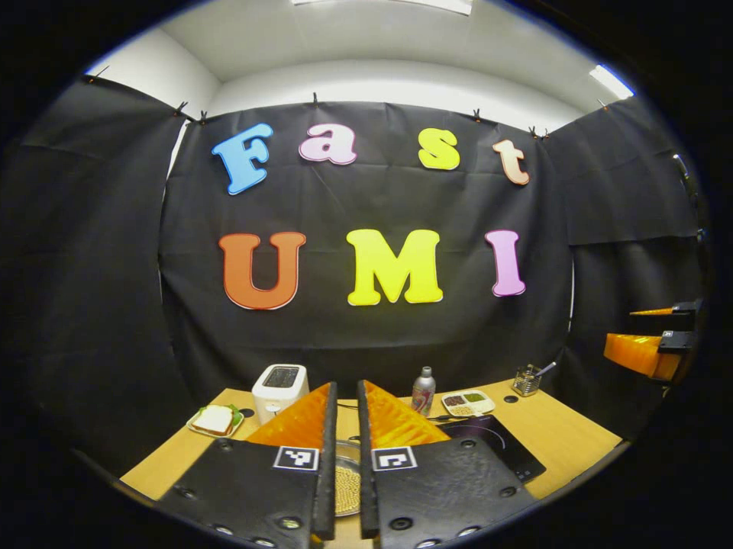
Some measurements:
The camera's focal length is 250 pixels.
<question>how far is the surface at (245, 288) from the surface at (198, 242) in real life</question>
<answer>0.266 m</answer>
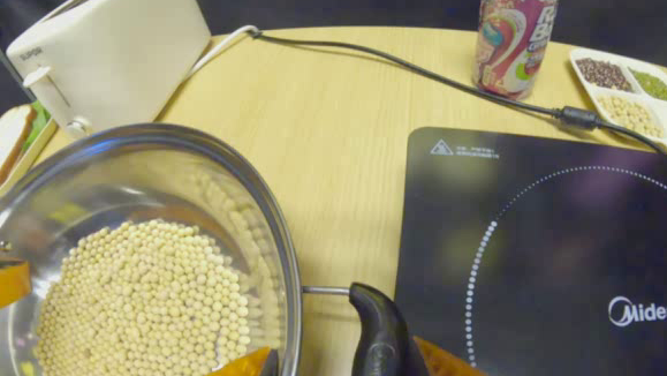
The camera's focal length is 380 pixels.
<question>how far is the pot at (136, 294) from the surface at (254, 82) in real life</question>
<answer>0.282 m</answer>
